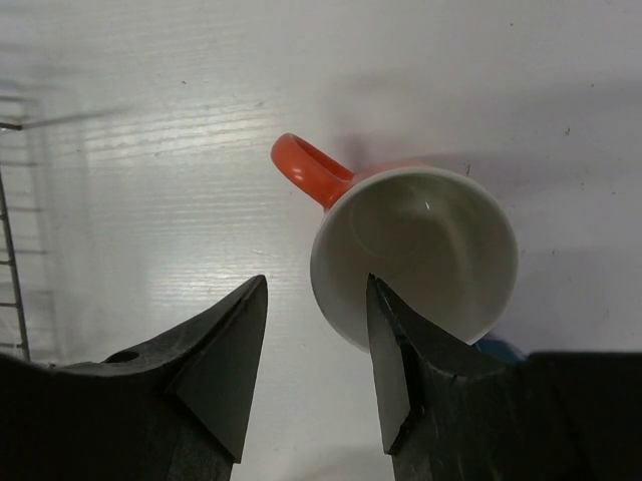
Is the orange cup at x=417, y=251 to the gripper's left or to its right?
right

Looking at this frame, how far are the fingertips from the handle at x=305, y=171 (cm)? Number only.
4.8

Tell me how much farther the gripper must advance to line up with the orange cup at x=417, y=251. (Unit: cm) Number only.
7.1

